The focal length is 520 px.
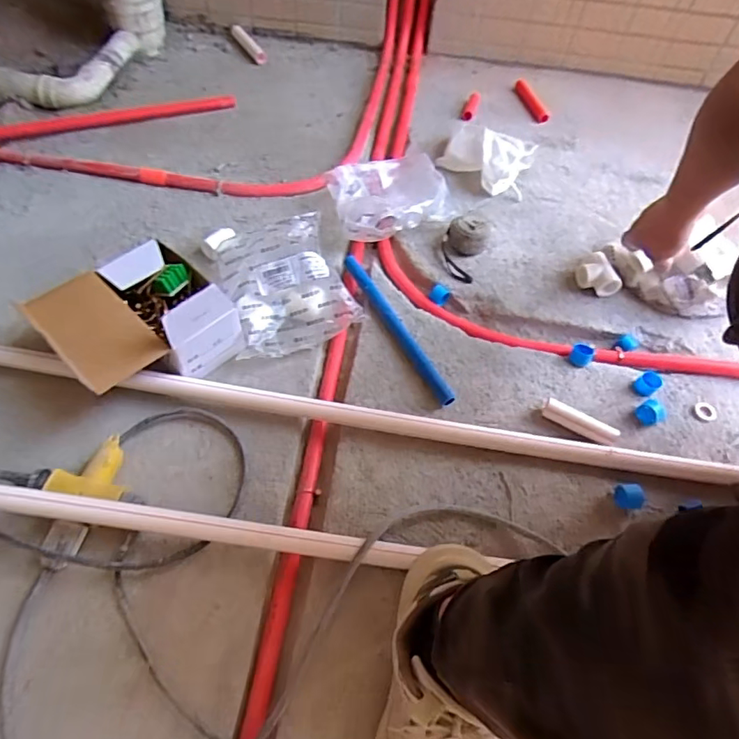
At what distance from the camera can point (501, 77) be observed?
1.169m

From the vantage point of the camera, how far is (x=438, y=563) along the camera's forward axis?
0.517 m

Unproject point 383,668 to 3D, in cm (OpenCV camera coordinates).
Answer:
(1.4, 29.7, 51.4)

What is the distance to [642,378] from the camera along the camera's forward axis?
737 mm

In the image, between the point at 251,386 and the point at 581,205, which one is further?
the point at 581,205

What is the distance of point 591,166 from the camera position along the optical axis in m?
1.044

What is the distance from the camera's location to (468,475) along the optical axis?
2.089 feet

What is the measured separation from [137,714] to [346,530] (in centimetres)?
26.1

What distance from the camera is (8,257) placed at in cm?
74.6

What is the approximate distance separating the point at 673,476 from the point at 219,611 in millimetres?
547

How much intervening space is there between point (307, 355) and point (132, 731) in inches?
17.71

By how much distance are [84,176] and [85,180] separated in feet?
0.036

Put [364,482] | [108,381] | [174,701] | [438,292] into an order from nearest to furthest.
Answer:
1. [174,701]
2. [108,381]
3. [364,482]
4. [438,292]

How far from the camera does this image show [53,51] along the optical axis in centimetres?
101.7

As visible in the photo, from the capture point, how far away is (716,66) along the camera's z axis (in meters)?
1.205

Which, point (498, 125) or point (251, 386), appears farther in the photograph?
point (498, 125)

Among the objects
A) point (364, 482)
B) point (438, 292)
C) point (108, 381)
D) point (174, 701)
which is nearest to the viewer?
point (174, 701)

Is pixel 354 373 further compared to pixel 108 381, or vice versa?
pixel 354 373

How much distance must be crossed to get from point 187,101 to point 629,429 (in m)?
0.929

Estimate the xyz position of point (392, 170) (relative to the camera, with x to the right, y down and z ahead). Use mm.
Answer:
(38, -339, 902)

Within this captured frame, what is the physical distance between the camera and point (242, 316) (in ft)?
2.262

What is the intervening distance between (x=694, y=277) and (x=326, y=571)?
66.7 centimetres

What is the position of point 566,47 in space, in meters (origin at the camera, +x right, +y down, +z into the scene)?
(0.424, -0.696, 1.166)
